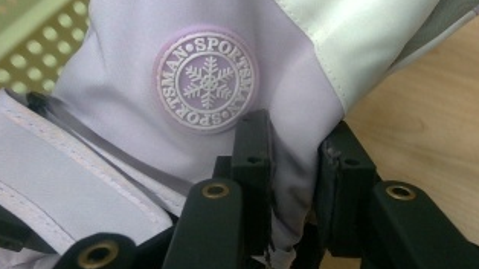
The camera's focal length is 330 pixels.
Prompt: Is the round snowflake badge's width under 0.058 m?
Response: Yes.

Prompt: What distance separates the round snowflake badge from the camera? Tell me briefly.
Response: Close to 0.091 m.

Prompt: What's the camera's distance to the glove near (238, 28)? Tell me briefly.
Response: Estimated at 0.088 m.

